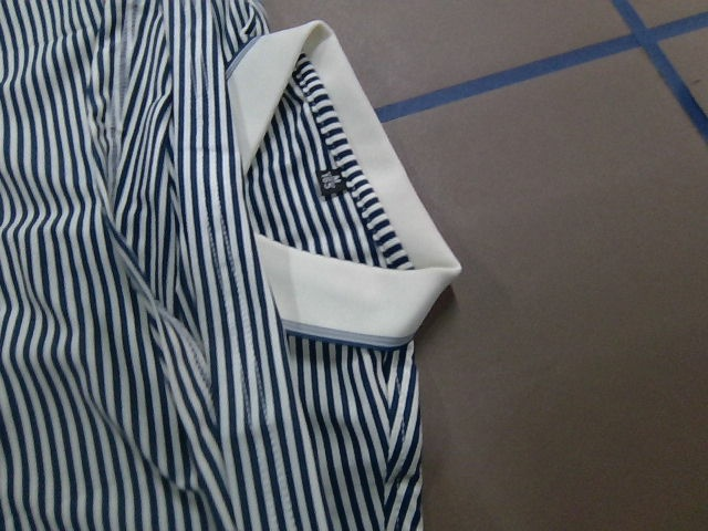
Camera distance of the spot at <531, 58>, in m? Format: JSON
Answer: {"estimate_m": 0.295}
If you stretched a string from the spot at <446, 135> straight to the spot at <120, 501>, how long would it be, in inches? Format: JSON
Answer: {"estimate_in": 9.2}
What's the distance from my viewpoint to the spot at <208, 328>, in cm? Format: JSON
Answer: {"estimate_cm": 22.3}
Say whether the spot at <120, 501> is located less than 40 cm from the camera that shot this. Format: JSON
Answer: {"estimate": true}
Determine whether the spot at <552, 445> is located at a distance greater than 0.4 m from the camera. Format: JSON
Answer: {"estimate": false}
